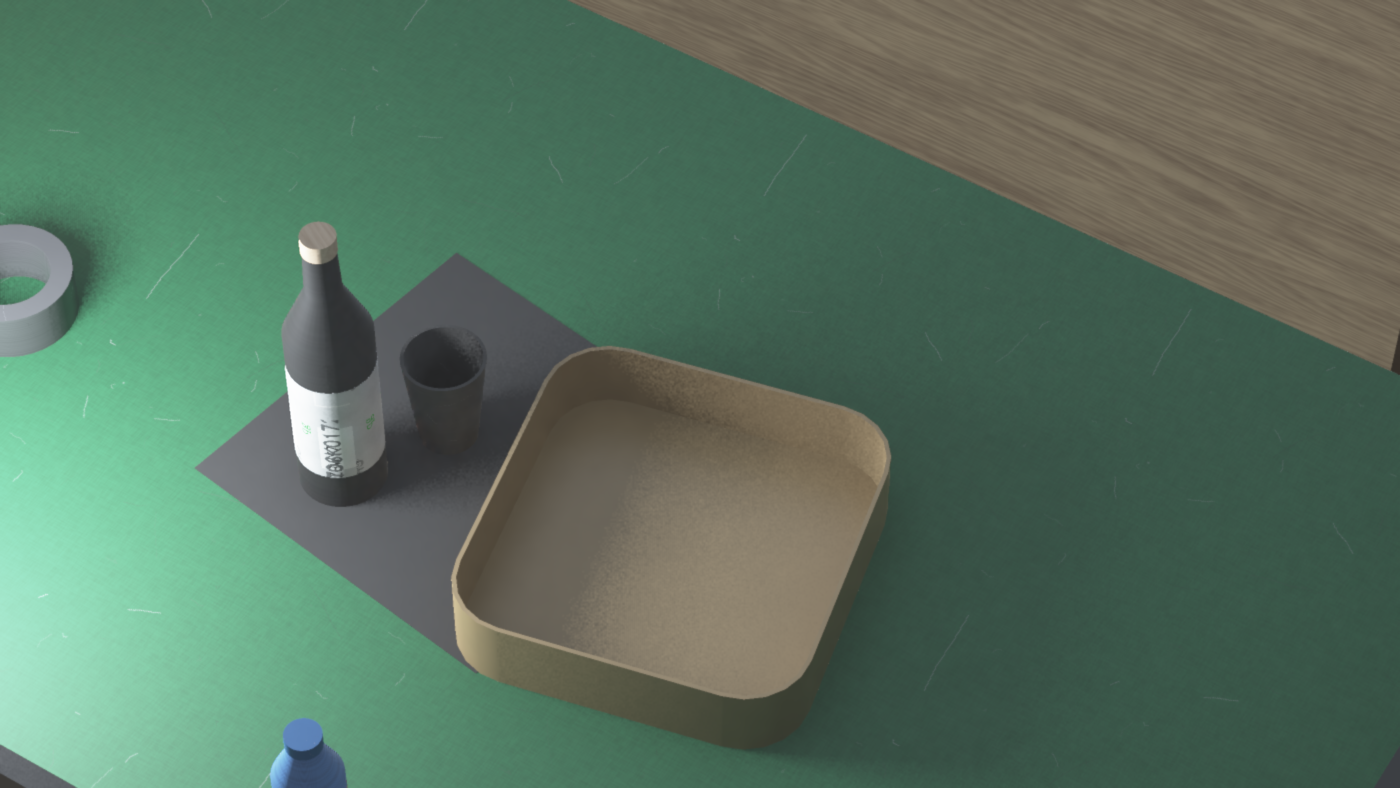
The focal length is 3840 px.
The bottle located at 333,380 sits 3.13 m from the camera.
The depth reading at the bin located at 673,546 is 3.23 m.
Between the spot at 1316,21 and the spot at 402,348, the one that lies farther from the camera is the spot at 1316,21.
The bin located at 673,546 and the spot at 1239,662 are 0.48 m apart.
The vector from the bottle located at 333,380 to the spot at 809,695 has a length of 0.46 m.
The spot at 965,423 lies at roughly 3.32 m from the camera.
